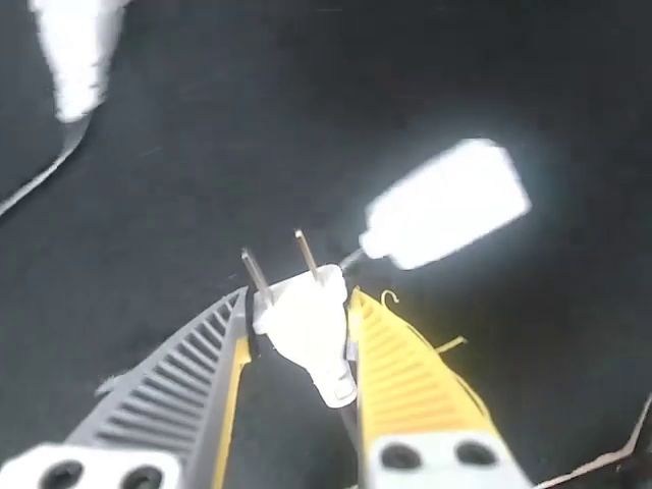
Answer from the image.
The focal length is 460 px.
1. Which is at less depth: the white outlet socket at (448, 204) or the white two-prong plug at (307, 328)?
white two-prong plug
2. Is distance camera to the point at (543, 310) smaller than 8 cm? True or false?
false
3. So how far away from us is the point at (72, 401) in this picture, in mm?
219
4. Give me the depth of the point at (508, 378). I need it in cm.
21.7
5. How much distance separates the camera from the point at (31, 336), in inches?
8.2
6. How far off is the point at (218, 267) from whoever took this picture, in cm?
19.9
